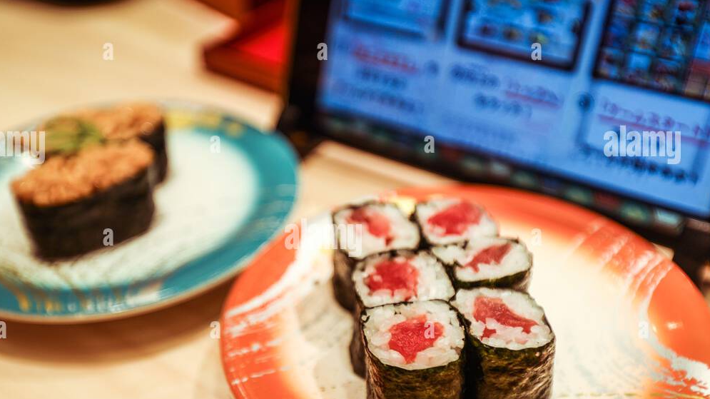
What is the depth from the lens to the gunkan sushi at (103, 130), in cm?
30.0
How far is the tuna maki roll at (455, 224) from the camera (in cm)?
23.2
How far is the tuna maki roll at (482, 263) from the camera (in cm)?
21.5
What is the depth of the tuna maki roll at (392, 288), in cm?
21.2
